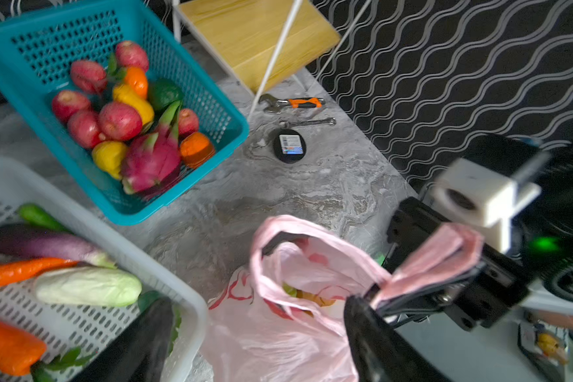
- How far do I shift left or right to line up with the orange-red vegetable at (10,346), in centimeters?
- In the left-right direction, the orange-red vegetable at (10,346) is displaced from the claw by 30.5 cm left.
